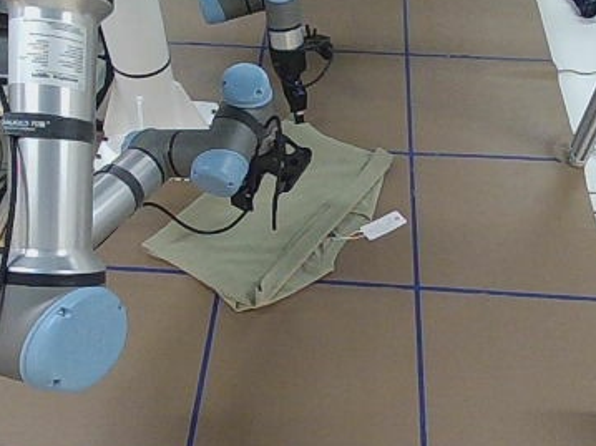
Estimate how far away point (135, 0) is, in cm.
114.6
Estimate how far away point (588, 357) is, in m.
1.147
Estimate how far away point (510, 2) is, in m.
1.858
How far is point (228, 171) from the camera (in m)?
0.886
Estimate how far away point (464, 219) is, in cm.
134.3
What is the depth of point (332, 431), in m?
1.057
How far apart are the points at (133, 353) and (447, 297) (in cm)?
61.8
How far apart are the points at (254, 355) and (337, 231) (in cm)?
34.4
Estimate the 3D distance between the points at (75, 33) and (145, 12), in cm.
64.4
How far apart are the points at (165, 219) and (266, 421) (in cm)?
52.8
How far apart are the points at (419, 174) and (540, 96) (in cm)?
44.8
